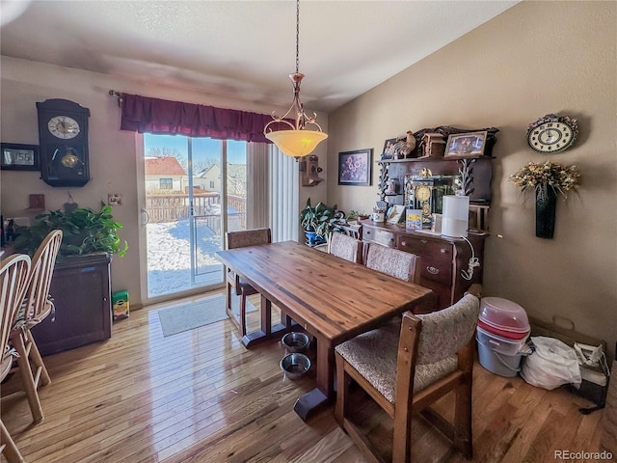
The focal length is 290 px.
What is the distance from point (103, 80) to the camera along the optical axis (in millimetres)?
2654

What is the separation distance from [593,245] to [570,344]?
782 mm

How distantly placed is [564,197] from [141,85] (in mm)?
3843

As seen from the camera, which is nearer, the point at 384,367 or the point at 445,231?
the point at 384,367

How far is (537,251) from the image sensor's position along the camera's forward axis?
7.68 ft

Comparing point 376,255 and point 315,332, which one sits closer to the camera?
point 315,332

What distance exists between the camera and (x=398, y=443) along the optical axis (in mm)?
1215

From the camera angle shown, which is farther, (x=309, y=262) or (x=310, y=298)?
(x=309, y=262)

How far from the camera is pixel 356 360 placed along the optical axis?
1.45 meters

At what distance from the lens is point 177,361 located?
2.20 metres

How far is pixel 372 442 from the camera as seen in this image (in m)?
1.54

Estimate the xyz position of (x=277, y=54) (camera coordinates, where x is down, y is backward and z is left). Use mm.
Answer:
(-1594, -2568, 282)

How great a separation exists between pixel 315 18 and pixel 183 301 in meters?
3.05

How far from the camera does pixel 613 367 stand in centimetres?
182

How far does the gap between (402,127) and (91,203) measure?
131 inches

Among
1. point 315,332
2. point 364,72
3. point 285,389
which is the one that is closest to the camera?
point 315,332

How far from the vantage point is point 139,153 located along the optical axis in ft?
9.57

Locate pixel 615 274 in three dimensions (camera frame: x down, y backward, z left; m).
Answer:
(0.30, -2.00, -2.15)

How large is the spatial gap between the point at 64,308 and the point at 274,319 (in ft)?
5.67

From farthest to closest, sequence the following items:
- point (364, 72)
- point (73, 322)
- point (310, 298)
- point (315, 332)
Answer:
point (364, 72)
point (73, 322)
point (310, 298)
point (315, 332)

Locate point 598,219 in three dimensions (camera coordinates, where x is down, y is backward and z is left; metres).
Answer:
(-0.09, -2.04, -2.07)

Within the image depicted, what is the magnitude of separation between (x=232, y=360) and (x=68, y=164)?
222 centimetres

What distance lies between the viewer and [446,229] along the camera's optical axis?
2.49 metres
